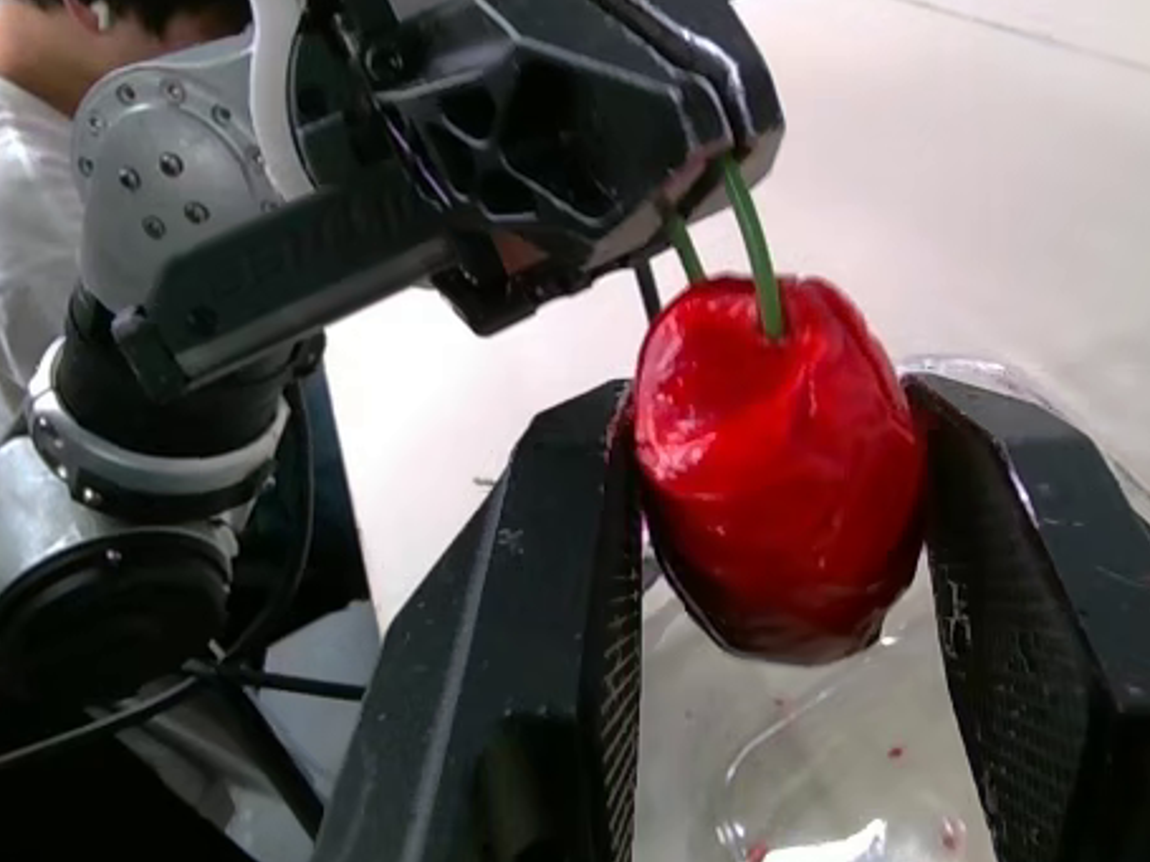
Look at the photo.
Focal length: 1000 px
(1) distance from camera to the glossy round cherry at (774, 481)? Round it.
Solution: Maybe 8 cm.
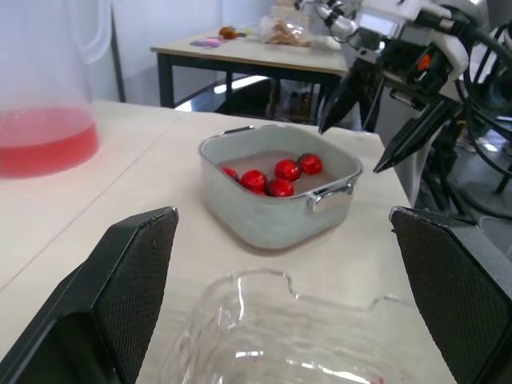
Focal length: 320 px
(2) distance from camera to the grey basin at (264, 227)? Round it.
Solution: Maybe 30 cm.
